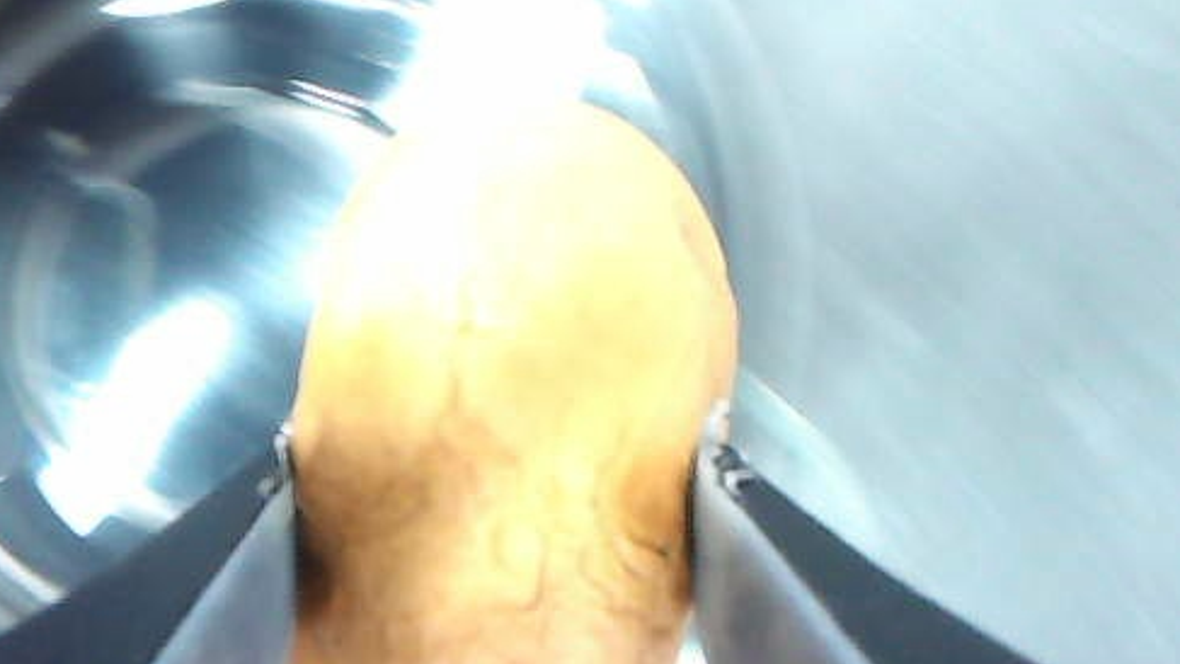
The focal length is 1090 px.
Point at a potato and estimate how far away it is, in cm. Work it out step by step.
Location: (517, 364)
Opposite edges: (293, 435), (683, 510)
Apparent span = sqrt((683 - 293)^2 + (510 - 435)^2) = 397 px
Physical span: about 4.6 cm
Depth = focal length * physical span / apparent span = 1090 * 4.6 / 397 = 12.6 cm
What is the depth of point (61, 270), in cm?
30.7
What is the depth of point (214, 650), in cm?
10.2
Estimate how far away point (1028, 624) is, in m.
0.370
